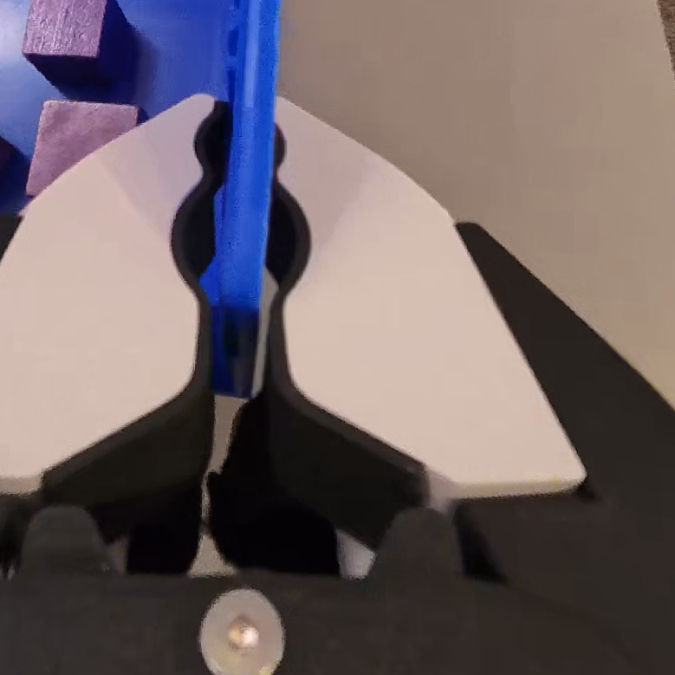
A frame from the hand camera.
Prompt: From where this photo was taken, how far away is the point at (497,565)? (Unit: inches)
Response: 2.7 in

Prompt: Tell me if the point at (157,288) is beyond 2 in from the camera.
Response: yes

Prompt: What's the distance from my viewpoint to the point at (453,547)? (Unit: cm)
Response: 6.7 cm

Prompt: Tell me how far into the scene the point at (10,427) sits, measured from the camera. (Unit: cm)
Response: 6.9 cm

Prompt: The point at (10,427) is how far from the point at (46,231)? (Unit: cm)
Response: 3.0 cm

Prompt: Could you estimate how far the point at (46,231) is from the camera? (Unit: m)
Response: 0.087 m

